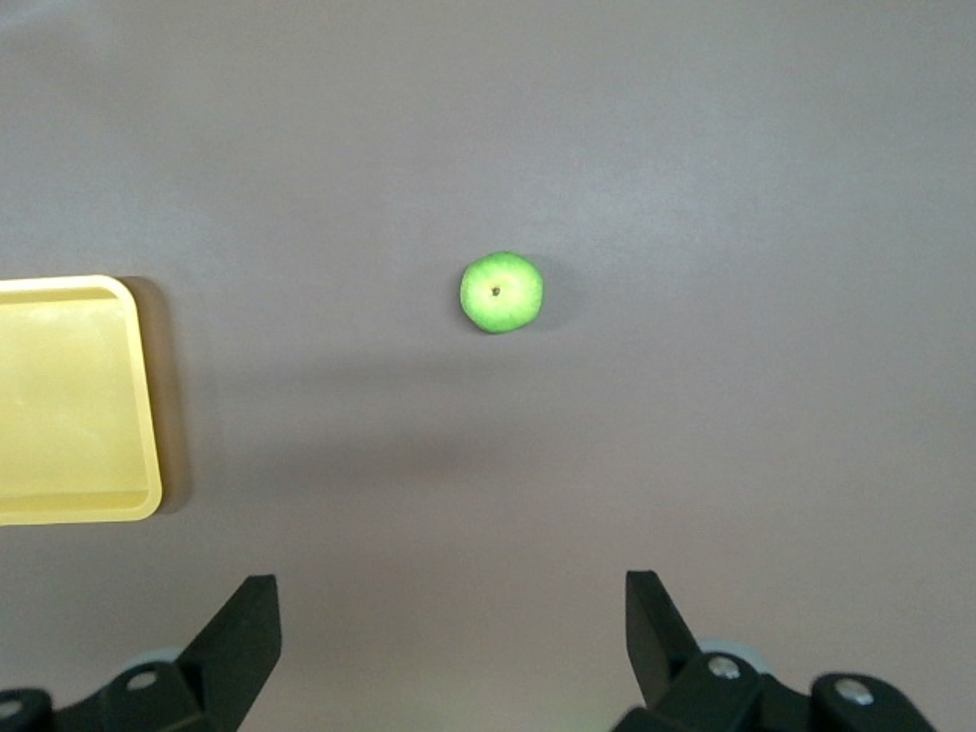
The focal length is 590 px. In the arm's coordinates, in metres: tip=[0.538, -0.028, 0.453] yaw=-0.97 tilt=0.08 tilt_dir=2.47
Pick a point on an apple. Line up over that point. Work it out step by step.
Apple: at (504, 288)
Spot straight below the gripper: (511, 364)
Error right in the image ≈ -0.004 m
Error up in the image ≈ 0.078 m
Image right, in the arm's axes = (cos(yaw), sin(yaw)) = (cos(-0.97), sin(-0.97)) = (0.565, -0.825)
Image up, in the arm's axes = (-sin(yaw), cos(yaw)) = (0.825, 0.565)
Move = error right × image right + error up × image up = -0.004 × (0.565, -0.825) + 0.078 × (0.825, 0.565) = (0.062, 0.047) m
Goal = tip + move = (0.538, -0.028) + (0.062, 0.047) = (0.600, 0.019) m
Distance to move = √(0.062² + 0.047²) = 0.078 m
Already lined up (within 0.02 m)? 0.078 ≥ 0.02, so no
